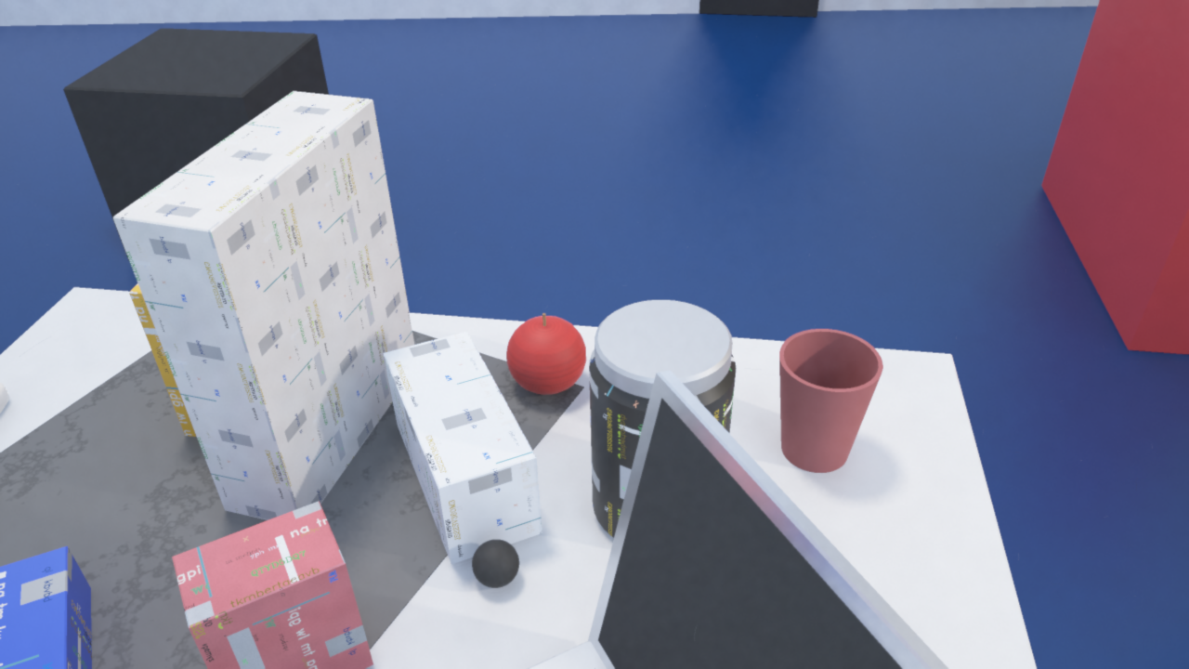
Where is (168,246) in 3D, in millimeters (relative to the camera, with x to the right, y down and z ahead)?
(-223, -46, 472)

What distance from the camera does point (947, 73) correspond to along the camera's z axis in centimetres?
282.4

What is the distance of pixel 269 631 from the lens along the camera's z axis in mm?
455

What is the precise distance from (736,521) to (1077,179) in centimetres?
195.6

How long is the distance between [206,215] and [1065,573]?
4.145ft

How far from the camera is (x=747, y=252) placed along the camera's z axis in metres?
1.995

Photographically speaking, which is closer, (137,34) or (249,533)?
(249,533)

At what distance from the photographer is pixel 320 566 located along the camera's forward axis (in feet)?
1.491

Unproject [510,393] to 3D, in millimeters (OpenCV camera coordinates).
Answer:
(-65, 46, 698)

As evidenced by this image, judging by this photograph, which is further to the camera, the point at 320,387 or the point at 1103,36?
the point at 1103,36

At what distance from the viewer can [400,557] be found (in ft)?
1.876

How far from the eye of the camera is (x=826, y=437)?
0.599 meters

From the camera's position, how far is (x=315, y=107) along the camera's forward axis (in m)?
0.582

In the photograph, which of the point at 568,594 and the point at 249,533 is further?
the point at 568,594

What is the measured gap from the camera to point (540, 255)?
1.999 metres

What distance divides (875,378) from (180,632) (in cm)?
45.2

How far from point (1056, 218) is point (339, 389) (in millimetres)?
1961
